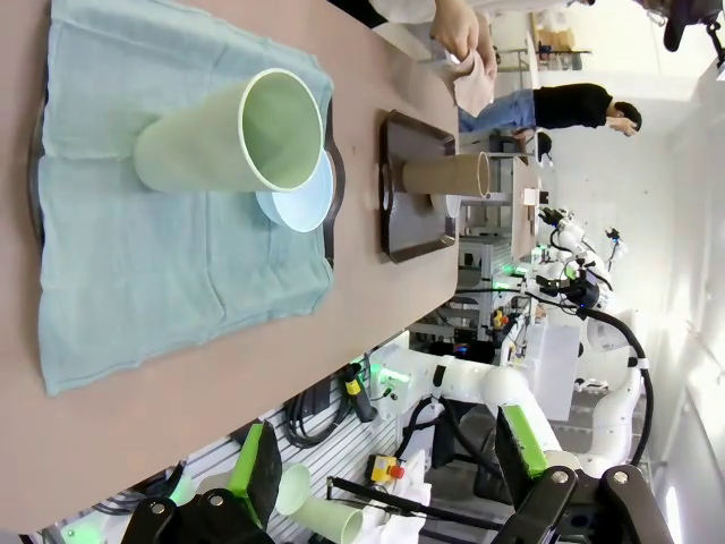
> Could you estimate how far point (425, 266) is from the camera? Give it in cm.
96.2 centimeters or so.
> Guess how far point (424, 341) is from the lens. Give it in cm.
Maybe 309.0 centimeters.
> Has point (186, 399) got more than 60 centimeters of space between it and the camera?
No.
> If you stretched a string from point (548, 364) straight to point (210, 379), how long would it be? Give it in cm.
Estimated: 241.3 centimeters.
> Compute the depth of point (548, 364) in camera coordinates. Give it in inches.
Around 95.1 inches.
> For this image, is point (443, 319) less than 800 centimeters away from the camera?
Yes.
